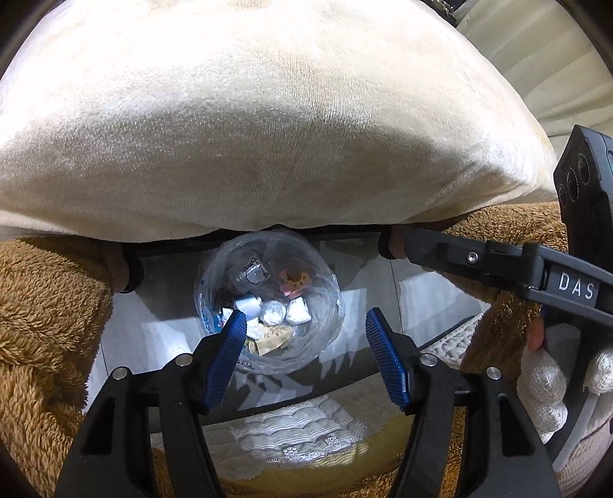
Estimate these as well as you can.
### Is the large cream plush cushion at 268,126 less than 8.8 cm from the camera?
No

